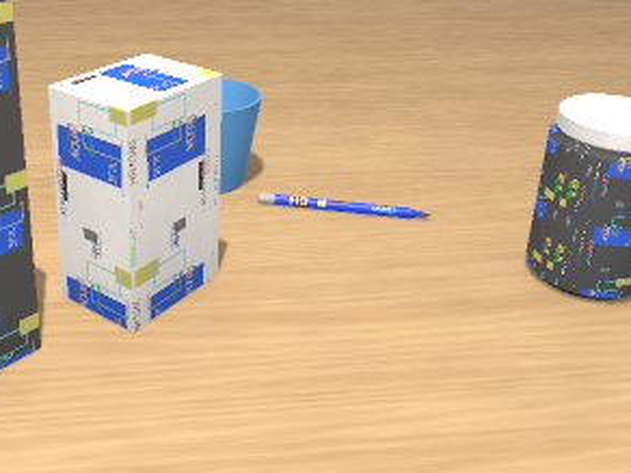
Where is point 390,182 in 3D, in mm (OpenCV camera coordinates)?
(66, -51, 747)

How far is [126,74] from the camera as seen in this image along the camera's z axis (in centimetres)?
50.1

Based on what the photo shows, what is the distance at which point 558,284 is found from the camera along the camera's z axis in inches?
23.79

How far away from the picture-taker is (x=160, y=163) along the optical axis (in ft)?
1.609

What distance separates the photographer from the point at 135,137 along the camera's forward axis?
46.1cm

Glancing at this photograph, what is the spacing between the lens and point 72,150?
1.596ft

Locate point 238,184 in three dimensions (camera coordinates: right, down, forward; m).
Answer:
(-0.069, -0.046, 0.712)

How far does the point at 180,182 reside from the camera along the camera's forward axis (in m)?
0.515

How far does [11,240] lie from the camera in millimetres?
451

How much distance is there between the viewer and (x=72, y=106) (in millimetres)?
471

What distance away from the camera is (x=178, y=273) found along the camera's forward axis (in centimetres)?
54.7
